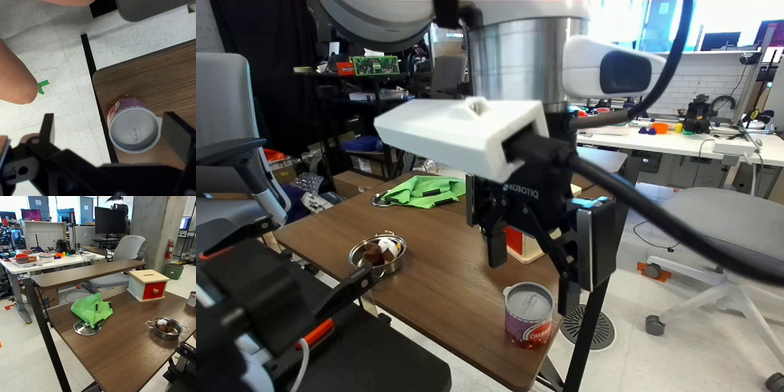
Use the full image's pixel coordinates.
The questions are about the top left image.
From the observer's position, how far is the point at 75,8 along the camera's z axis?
0.908 m

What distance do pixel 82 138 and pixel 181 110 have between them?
32.43 inches

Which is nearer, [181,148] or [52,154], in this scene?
[52,154]

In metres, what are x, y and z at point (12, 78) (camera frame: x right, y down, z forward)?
(-0.245, -0.056, 0.553)

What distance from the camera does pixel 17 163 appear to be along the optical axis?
0.346 ft

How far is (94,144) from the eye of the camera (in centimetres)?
110.4

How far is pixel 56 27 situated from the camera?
0.924 meters

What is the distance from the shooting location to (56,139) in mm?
1105

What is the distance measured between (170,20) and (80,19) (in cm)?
39.5

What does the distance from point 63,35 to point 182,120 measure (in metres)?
0.874

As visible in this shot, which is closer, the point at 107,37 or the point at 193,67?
the point at 193,67

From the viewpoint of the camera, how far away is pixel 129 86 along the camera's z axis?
1.025ft

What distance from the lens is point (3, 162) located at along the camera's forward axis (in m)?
0.091

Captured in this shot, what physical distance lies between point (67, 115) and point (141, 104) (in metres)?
0.831

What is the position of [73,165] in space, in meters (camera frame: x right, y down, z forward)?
(-0.011, 0.029, 0.086)

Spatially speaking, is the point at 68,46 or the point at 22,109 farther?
the point at 22,109

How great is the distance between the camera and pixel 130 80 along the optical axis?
0.309m
